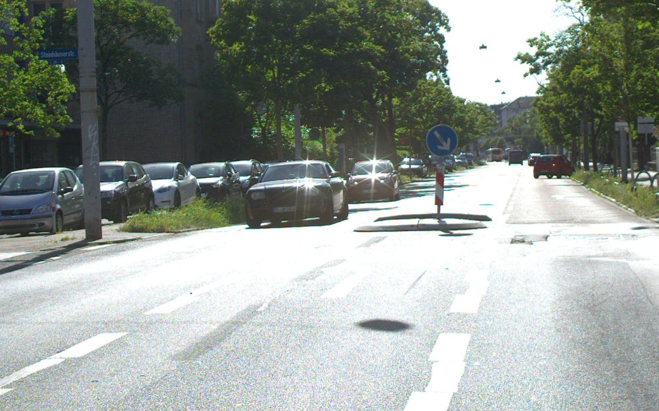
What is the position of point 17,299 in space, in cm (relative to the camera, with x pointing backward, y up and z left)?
(-1650, -101, 335)

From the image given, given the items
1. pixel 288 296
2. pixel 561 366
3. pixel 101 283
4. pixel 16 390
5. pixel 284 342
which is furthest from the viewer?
pixel 101 283

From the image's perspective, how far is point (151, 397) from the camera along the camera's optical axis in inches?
378

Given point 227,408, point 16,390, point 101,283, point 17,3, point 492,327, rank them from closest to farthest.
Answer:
point 227,408 → point 16,390 → point 492,327 → point 101,283 → point 17,3

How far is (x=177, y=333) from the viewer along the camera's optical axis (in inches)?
503

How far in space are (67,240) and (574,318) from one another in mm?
17152

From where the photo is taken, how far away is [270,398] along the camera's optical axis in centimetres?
956

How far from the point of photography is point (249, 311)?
1425 cm

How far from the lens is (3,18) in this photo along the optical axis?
70538mm

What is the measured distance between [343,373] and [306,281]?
674 cm

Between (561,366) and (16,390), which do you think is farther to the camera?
(561,366)

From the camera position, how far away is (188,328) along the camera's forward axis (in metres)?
13.0

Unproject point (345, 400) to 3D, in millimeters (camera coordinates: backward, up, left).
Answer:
(-9570, -1201, -103)

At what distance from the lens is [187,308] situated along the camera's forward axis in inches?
584

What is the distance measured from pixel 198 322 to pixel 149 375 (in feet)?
9.60

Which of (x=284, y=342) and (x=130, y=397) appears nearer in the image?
(x=130, y=397)

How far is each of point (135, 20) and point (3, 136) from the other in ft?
31.5

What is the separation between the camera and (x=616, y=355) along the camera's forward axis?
37.5 feet

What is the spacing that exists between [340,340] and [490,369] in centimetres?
177

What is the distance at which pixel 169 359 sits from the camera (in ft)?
36.9

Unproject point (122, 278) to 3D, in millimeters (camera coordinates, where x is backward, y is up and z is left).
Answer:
(-18848, -895, 2545)

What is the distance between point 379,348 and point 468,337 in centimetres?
95

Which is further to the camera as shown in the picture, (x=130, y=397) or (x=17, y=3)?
(x=17, y=3)
